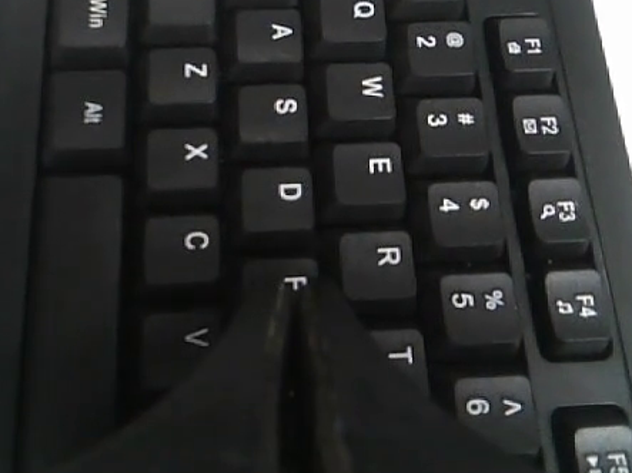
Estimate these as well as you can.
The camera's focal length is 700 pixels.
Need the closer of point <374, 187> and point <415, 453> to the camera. Pretty sure it's point <415, 453>.
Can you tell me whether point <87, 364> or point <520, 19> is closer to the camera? point <87, 364>
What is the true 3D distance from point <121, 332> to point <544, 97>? Close to 10.0cm.
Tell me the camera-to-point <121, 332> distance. The camera is 13.5cm from point <121, 332>.
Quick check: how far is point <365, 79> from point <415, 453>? Approximately 10.0cm.
